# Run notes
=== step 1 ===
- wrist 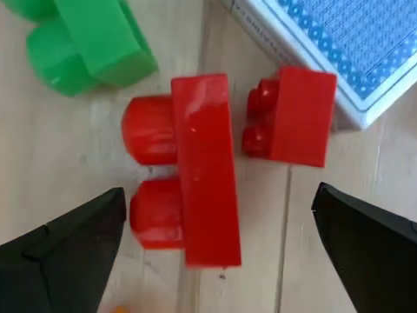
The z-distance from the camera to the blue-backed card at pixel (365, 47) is 10.8cm.
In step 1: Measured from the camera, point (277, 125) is 9.4cm away.
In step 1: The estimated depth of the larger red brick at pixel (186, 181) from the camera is 9.1cm.
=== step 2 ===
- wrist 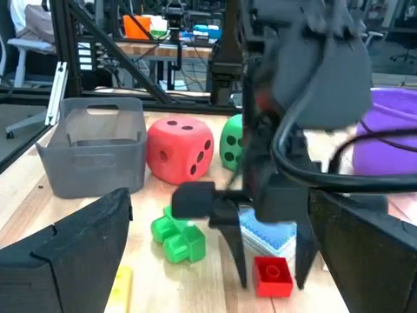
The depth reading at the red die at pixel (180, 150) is 39.4cm.
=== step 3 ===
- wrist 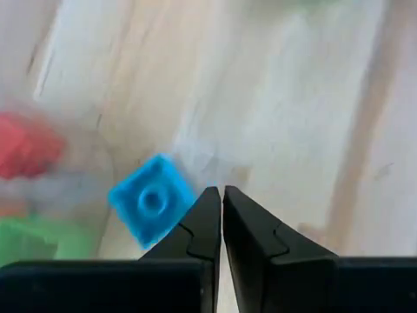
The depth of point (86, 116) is 16.0cm.
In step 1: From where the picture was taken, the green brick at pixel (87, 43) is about 8.9cm away.
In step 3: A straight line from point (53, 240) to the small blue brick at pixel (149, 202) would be 4.3cm long.
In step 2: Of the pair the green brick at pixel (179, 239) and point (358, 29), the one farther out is the green brick at pixel (179, 239).
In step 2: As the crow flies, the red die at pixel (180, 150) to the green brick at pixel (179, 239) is 13.8cm.
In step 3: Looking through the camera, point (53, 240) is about 11.7cm away.
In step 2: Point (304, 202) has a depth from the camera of 19.3cm.
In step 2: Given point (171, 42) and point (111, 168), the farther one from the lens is point (171, 42).
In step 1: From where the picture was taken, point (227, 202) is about 9.1cm away.
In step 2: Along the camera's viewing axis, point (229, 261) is 30.7cm out.
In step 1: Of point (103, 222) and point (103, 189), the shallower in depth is point (103, 222).
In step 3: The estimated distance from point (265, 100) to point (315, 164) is 4.1cm.
